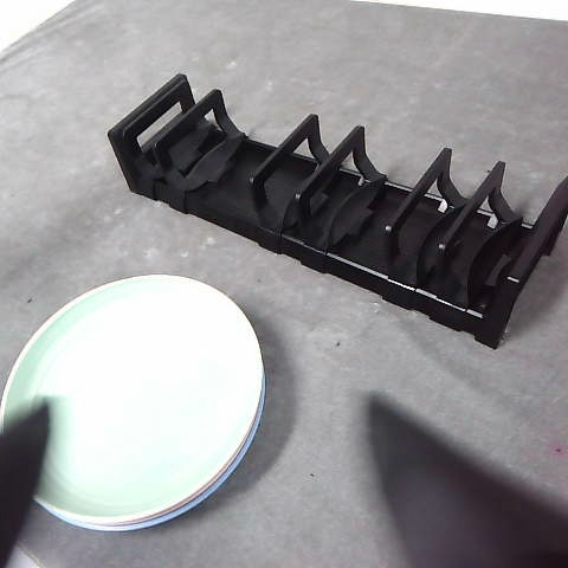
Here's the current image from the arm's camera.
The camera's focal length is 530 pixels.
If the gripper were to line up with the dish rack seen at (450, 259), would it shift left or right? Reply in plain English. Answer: To center on the dish rack seen at (450, 259), the arm must translate right.
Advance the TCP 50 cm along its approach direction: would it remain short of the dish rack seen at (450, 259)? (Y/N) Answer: N
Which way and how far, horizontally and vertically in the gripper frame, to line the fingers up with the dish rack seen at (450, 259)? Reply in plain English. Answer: In the gripper's own frame, pointing the fingers straight at the dish rack seen at (450, 259) calls for a shift of 17.7 cm to the right and 5.4 cm down.
